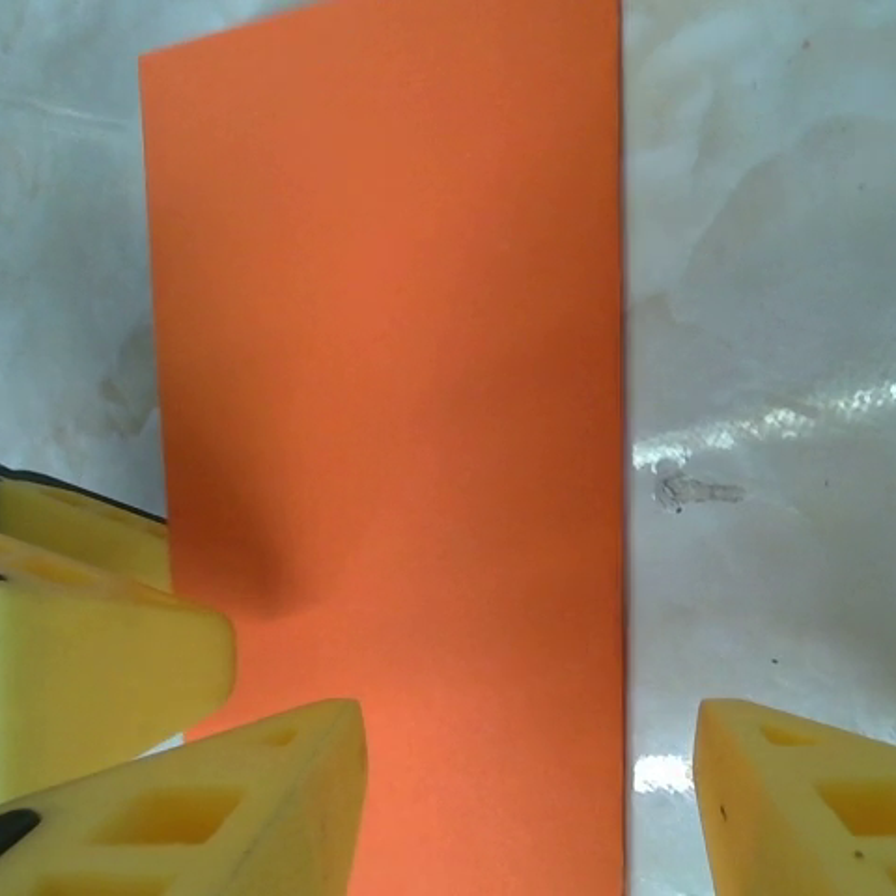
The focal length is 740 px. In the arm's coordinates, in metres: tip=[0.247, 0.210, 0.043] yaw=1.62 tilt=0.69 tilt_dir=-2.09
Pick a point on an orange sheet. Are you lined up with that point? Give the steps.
Orange sheet: pixel (383, 176)
Spot straight below the gripper: (650, 649)
Gap right in the picture ≈ -0.052 m
Gap up in the picture ≈ 0.083 m
Picture right, in the arm's axes = (cos(yaw), sin(yaw)) = (cos(1.62), sin(1.62)) = (-0.049, 0.999)
Picture up, in the arm's axes = (-sin(yaw), cos(yaw)) = (-0.999, -0.049)
Move = gap right × picture right + gap up × picture up = -0.052 × (-0.049, 0.999) + 0.083 × (-0.999, -0.049) = (-0.080, -0.056) m
New position = tip + move = (0.247, 0.210) + (-0.080, -0.056) = (0.167, 0.154) m
Length of the move = √((-0.080)² + (-0.056)²) = 0.098 m
Lined up (within 0.02 m)? 0.098 ≥ 0.02, so no
